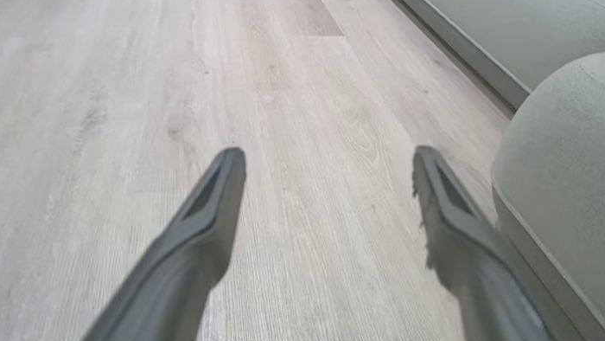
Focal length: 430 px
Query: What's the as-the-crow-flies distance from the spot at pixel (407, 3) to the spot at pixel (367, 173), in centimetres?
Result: It comes to 86 cm.
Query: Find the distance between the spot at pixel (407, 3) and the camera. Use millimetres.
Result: 1404 mm.
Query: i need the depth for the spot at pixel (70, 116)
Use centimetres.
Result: It's 89 cm away.
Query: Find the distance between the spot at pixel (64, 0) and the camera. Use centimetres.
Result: The depth is 131 cm.
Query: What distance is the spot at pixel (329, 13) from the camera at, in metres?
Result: The spot at pixel (329, 13) sits about 1.39 m away.
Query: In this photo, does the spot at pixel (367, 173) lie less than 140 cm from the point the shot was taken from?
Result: Yep
